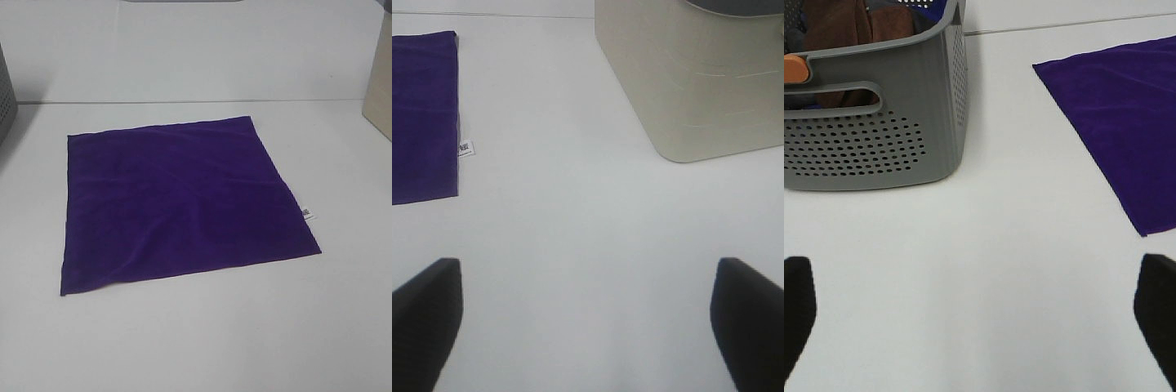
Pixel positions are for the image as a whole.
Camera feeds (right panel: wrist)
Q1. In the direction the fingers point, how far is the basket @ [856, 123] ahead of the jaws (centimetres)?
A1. Something like 28.6 cm.

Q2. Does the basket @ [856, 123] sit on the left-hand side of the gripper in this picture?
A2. yes

